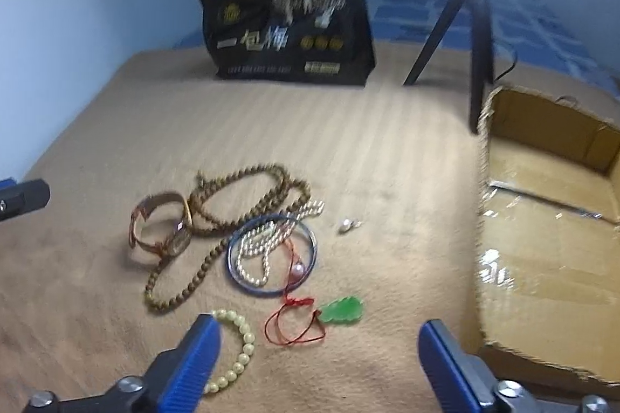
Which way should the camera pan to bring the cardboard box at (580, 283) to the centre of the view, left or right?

right

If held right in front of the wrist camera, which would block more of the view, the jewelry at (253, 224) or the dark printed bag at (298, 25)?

the dark printed bag

